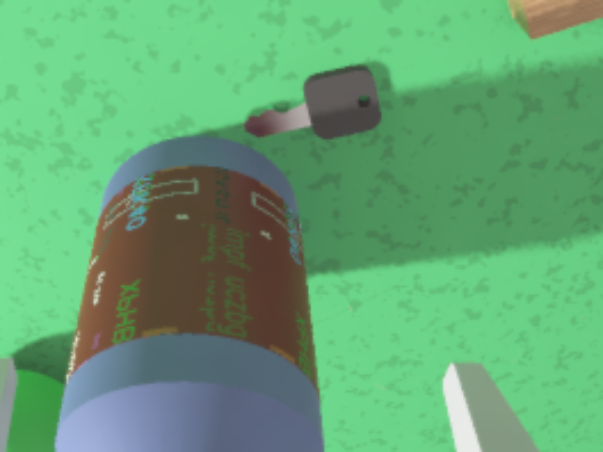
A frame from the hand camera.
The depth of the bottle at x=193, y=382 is 0.133 metres.
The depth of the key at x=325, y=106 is 0.192 metres.
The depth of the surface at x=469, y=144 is 0.209 metres.
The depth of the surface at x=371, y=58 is 0.188 metres.
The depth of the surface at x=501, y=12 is 0.181 metres.
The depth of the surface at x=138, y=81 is 0.185 metres.
